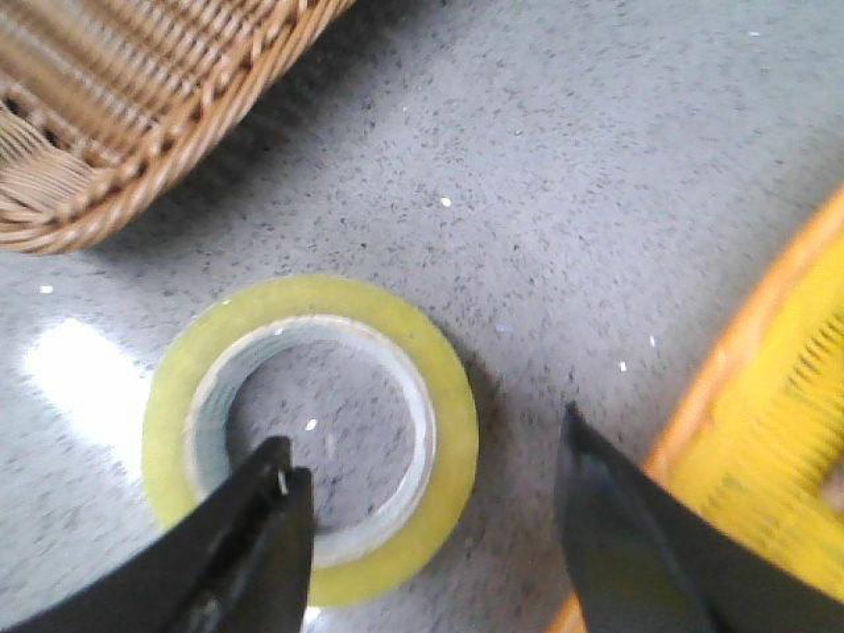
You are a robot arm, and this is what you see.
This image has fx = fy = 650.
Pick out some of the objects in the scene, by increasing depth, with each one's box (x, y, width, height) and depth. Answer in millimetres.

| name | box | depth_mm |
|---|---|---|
| yellow tape roll | [142, 276, 337, 331] | 215 |
| brown wicker basket | [547, 189, 297, 444] | 230 |
| brown wicker basket | [0, 0, 353, 253] | 260 |
| orange plastic basket | [645, 189, 199, 411] | 268 |

